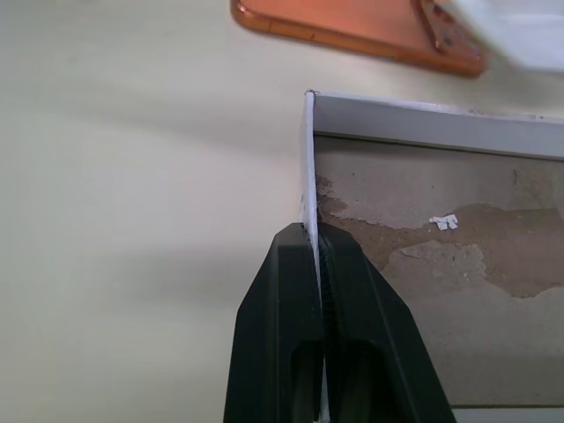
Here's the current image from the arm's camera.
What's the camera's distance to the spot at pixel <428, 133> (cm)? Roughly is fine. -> 13 cm
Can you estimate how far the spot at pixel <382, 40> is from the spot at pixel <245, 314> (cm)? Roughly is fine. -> 18 cm
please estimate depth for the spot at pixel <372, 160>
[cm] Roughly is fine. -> 12 cm
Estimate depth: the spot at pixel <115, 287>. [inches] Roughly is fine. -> 4 in
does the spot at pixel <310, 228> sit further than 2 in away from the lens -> yes
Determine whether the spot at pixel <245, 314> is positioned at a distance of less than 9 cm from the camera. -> yes
